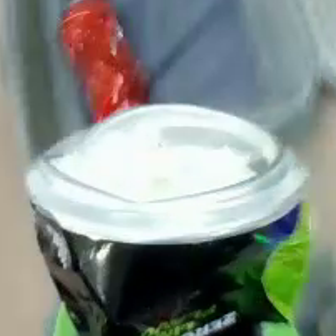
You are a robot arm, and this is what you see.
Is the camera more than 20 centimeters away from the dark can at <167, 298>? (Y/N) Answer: N
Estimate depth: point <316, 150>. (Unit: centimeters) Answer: about 48.1 centimeters
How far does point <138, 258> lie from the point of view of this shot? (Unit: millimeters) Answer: about 109 millimeters
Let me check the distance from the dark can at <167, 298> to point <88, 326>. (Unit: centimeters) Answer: about 1.9 centimeters
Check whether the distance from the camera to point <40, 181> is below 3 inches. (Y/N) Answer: N
